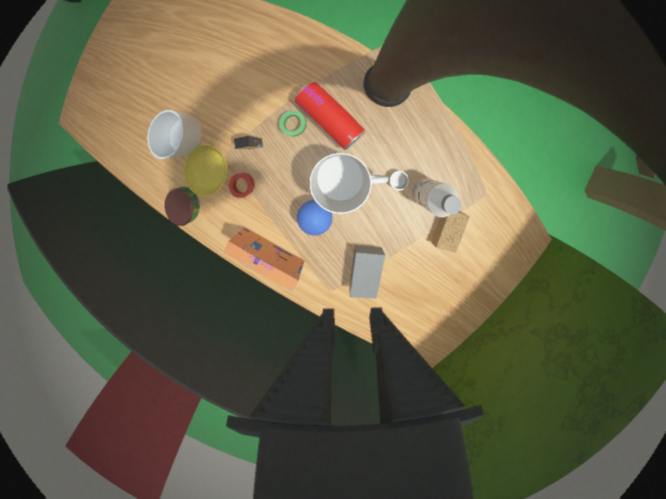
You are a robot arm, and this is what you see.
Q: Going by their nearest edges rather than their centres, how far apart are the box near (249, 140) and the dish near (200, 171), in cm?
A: 5.1
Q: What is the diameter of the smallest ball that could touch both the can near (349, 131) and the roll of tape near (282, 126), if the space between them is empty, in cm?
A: 0.8
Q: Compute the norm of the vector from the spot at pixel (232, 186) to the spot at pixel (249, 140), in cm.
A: 11.6
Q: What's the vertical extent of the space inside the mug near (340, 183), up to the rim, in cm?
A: 9.2
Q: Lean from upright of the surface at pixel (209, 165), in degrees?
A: 90
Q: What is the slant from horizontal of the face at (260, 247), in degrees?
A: 90
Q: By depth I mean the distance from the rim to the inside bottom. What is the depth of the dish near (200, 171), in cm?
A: 1.6
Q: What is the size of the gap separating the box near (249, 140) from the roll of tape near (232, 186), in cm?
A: 4.8
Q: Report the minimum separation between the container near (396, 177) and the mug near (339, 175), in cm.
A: 2.1
